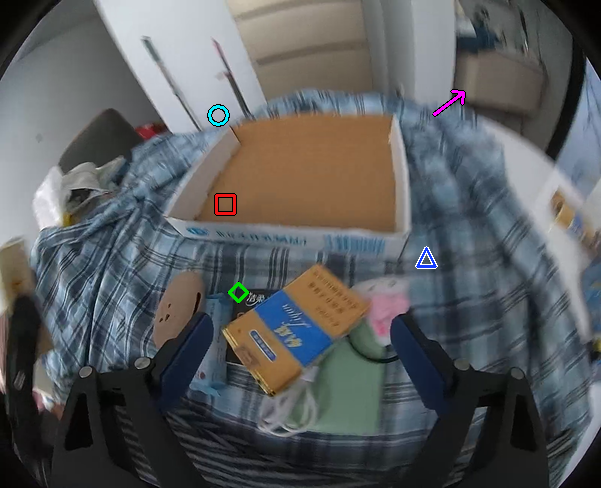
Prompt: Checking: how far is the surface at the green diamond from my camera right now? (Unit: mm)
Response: About 184 millimetres.

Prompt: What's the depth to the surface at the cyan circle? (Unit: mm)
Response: About 1416 millimetres.

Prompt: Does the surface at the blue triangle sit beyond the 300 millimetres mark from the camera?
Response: No.

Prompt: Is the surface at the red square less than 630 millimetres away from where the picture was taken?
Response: Yes.

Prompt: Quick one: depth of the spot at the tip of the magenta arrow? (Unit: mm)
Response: About 842 millimetres.

